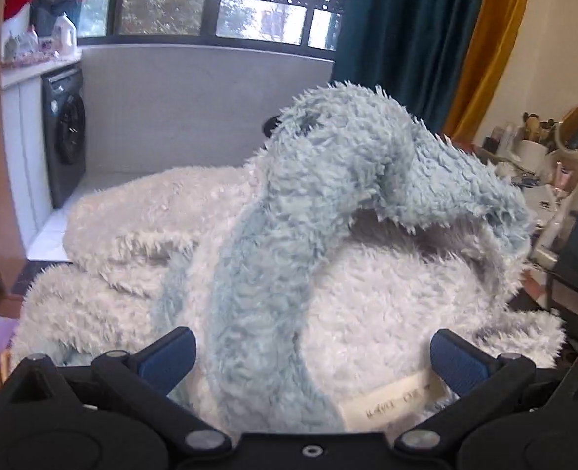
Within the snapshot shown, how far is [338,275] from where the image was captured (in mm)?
159

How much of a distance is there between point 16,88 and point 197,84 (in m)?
1.33

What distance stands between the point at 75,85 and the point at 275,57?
56.32 inches

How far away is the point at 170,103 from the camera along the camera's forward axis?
2.46m

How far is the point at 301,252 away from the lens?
135 millimetres

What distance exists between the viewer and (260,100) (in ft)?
8.42

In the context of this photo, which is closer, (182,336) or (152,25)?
(182,336)

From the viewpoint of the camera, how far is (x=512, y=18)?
1068 millimetres

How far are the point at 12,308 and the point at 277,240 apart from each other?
174.5 cm

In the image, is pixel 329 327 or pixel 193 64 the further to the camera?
pixel 193 64

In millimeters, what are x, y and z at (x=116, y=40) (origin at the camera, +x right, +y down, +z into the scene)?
(-1263, -1398, 2187)

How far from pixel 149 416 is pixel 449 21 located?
1311 millimetres

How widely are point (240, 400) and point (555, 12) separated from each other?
70.09 inches

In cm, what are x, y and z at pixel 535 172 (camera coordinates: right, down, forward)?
(90.4, -24.1, 113.0)

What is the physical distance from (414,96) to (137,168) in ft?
7.24

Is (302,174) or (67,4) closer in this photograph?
(302,174)

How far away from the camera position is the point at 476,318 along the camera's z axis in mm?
154

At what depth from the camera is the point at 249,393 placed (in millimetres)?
123

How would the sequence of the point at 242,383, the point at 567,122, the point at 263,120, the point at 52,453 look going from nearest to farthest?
the point at 52,453 < the point at 242,383 < the point at 567,122 < the point at 263,120

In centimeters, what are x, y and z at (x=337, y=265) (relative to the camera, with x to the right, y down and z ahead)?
(2.1, 1.4, 16.2)

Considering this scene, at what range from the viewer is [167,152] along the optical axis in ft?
8.66

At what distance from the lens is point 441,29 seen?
39.48 inches

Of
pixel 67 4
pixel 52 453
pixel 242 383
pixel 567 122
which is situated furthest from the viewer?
pixel 67 4
